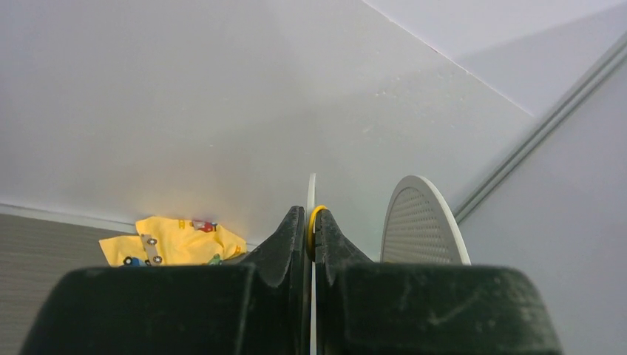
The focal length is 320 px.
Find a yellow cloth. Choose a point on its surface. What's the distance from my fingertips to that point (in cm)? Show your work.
Where the fingertips would meet: at (308, 217), depth: about 14.9 cm
Yellow cloth: at (183, 242), depth: about 67.0 cm
Ahead = object depth - fingertip depth = 67.0 - 14.9 = 52.1 cm
Right of the fingertips: about -27.0 cm
Down from the fingertips: about 11.4 cm
Distance = sqrt(ahead^2 + right^2 + down^2) = sqrt(52.1^2 + (-27.0)^2 + 11.4^2) = 59.8 cm
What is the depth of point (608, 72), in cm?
70.4
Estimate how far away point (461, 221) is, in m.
0.924
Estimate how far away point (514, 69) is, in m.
0.677
